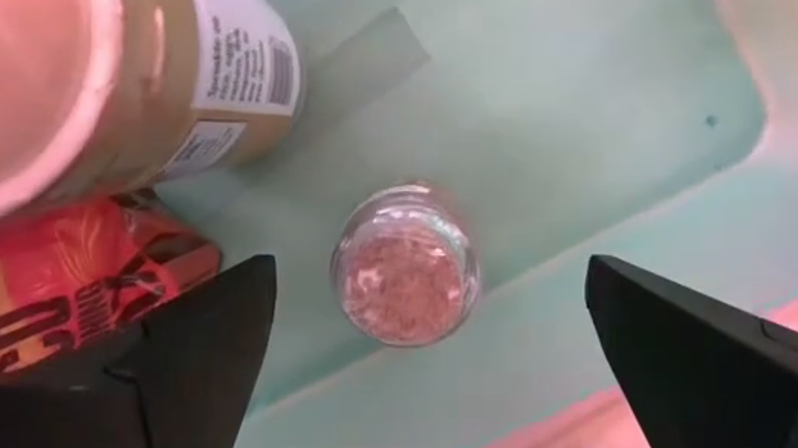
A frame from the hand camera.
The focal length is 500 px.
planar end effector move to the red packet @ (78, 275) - 87 mm left and 7 mm down
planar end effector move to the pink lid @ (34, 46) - 57 mm left and 51 mm up
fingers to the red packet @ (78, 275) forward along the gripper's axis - 10 mm
